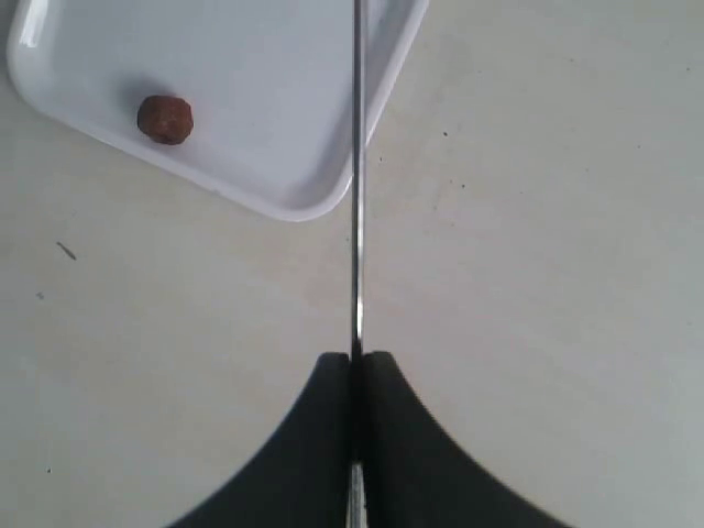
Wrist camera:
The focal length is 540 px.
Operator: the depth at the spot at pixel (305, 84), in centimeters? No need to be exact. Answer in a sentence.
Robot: Its depth is about 27 cm.
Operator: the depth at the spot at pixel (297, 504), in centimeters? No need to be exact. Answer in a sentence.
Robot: Its depth is about 6 cm.
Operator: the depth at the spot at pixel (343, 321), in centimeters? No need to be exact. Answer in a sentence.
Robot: Its depth is about 29 cm.
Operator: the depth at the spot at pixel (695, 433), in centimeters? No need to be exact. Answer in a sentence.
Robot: Its depth is about 27 cm.
